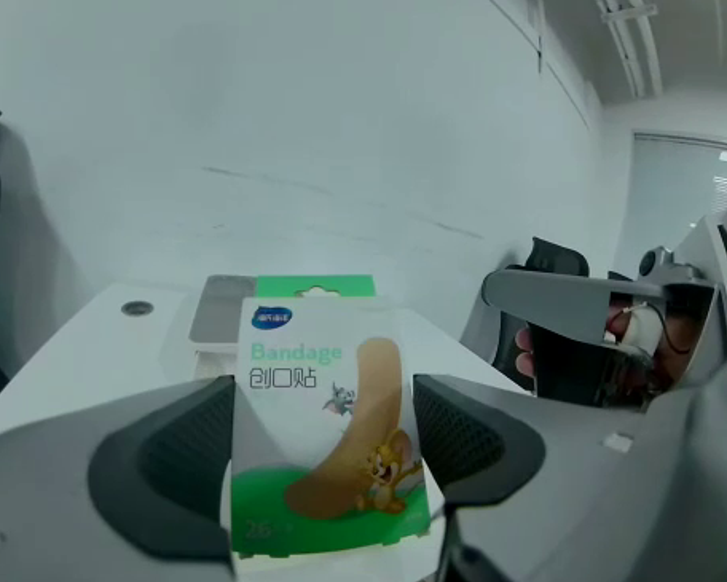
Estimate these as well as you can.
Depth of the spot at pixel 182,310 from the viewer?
43.0 cm

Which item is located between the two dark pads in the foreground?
A white and green bandage box is located between the two dark pads.

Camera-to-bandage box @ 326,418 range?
8.4 cm

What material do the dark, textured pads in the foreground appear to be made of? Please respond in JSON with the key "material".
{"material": "rubber"}

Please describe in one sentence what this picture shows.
The picture shows a gripper with a bandage box decorated with a cartoon cat and mouse between its jaws, in front of a white table, with a hand and another device visible on the right.

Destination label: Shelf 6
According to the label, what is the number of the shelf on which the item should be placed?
The item should be placed on shelf number 6.

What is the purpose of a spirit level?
A spirit level is used to check whether a surface is horizontal or vertical.

